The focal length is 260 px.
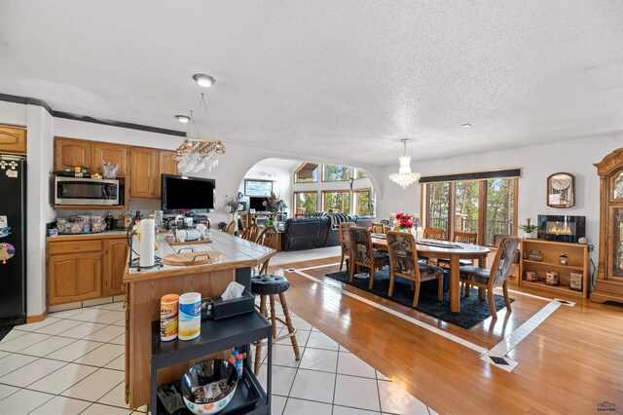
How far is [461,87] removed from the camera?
92.6 inches

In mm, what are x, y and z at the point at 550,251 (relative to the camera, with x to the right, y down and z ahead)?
(3844, 712, 4219)

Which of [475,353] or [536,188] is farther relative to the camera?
[536,188]

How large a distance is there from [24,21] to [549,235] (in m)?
6.24

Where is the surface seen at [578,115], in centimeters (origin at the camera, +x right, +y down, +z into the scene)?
(306, -105, 300)

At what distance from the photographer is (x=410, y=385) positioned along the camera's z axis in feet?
6.17

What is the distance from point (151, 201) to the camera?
13.0 feet

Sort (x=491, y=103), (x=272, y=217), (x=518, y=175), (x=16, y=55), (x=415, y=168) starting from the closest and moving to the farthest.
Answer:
(x=16, y=55)
(x=491, y=103)
(x=518, y=175)
(x=415, y=168)
(x=272, y=217)

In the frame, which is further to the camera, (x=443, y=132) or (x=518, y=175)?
(x=518, y=175)

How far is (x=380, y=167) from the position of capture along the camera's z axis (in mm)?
7270

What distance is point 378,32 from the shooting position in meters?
1.63

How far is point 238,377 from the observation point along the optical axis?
157 cm

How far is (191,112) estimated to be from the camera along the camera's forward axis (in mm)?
3225

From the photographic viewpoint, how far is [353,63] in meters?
2.00

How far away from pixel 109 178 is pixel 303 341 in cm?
320

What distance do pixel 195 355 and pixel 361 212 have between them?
31.5 feet

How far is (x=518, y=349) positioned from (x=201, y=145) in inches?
151

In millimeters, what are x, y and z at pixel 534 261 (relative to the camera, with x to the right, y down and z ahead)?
(3610, 873, 4238)

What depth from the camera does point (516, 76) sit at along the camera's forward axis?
6.96 feet

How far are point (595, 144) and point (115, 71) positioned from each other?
6071 millimetres

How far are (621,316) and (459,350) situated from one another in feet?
8.26

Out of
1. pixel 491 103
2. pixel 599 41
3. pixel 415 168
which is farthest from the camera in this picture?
pixel 415 168

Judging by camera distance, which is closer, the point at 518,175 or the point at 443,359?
the point at 443,359
